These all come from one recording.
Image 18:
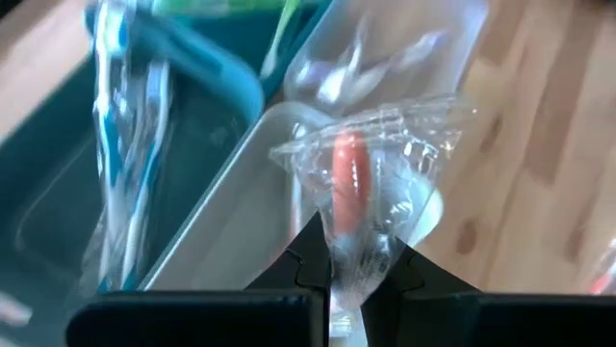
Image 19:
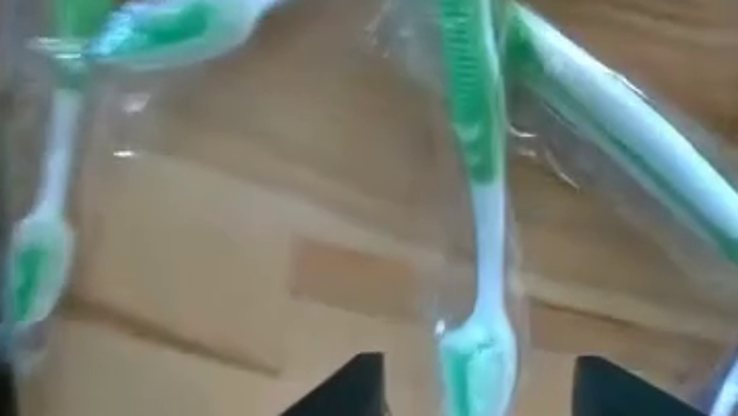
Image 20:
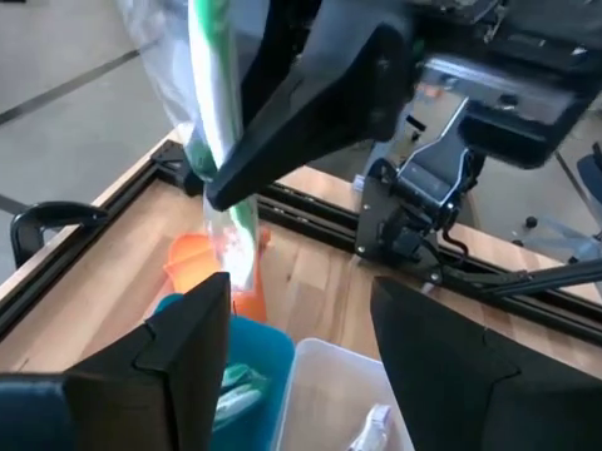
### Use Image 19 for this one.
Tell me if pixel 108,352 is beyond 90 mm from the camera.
yes

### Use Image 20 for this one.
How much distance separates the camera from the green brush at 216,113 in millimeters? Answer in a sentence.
The camera is 123 mm from the green brush at 216,113.

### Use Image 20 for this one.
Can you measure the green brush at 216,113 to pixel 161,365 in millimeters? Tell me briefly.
Roughly 85 mm.

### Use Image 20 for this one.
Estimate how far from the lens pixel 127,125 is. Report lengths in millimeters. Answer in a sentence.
The camera is 2191 mm from pixel 127,125.

